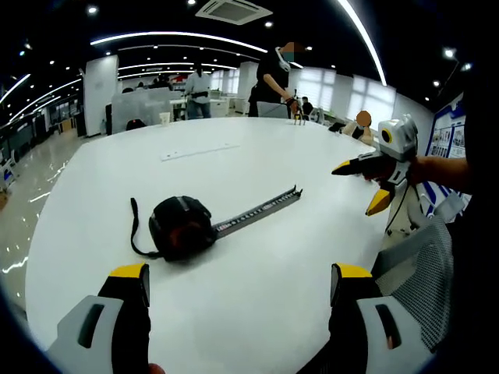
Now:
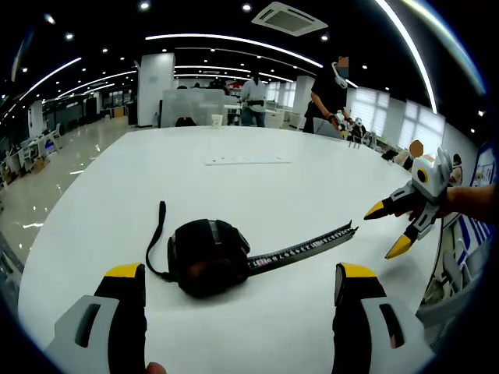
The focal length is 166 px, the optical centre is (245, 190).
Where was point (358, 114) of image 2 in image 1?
[304, 93]
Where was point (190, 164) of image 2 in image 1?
[148, 162]
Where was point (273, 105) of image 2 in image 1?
[217, 94]
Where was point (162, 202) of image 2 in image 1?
[132, 199]
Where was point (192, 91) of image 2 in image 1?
[139, 92]
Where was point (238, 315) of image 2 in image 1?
[216, 273]
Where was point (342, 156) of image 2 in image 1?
[288, 133]
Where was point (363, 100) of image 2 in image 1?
[309, 79]
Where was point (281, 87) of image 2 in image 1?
[224, 75]
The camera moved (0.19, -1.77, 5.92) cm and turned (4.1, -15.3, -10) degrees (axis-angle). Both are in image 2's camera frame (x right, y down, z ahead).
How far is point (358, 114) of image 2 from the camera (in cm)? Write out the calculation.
In image 1: (304, 93)
Lens distortion: too large to triangulate
Depth by eye ~ 435.8 cm
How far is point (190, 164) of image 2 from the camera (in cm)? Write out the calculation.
In image 1: (148, 162)
Lens distortion: too large to triangulate
Depth by eye ~ 48.4 cm
